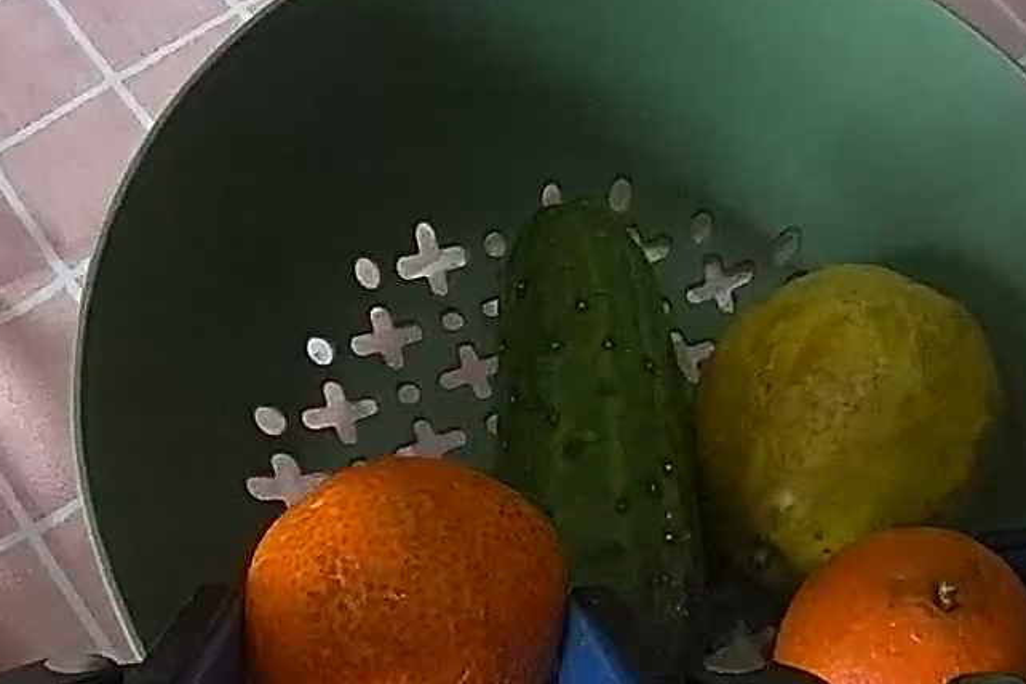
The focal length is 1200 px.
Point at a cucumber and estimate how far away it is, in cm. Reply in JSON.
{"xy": [595, 369], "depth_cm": 22.3}
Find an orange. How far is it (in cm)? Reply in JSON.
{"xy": [403, 609], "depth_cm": 13.7}
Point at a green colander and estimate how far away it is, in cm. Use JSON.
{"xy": [731, 18], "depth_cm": 24.0}
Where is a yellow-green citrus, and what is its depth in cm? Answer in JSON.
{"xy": [851, 417], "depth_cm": 20.3}
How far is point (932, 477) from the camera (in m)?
0.203
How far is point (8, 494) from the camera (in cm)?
25.0
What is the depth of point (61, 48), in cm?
30.4
